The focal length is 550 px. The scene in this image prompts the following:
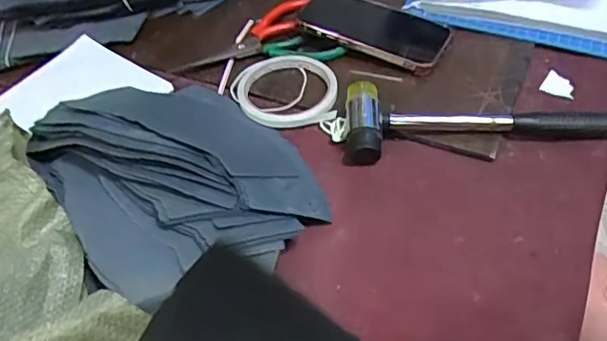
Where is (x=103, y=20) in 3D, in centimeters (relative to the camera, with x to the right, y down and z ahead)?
(-21.5, -16.1, 58.8)

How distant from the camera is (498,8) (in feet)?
1.792

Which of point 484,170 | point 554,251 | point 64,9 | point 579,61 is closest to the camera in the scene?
point 554,251

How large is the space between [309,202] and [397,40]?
305 mm

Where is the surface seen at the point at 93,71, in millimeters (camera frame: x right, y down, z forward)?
(-226, -107, 587)

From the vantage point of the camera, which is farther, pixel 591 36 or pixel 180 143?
pixel 591 36

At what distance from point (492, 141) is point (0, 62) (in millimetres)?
485

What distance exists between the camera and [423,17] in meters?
0.584

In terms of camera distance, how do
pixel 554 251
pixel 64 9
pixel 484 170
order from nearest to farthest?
pixel 554 251
pixel 484 170
pixel 64 9

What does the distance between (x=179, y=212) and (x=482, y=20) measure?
0.366 metres

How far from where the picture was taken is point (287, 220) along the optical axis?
0.388m

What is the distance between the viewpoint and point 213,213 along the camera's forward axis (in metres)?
0.375

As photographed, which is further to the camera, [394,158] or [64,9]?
[64,9]

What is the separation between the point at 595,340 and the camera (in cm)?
42.0

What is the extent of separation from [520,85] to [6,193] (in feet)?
1.433

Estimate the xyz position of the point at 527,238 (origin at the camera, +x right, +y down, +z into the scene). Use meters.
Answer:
(0.164, 0.050, 0.400)

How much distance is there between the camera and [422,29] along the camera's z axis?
60.2 cm

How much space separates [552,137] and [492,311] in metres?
0.168

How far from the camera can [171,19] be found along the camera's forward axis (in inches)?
23.26

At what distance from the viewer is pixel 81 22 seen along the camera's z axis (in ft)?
1.911

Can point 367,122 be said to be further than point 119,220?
Yes

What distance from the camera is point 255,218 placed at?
379 millimetres

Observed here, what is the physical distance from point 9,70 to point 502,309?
0.514m
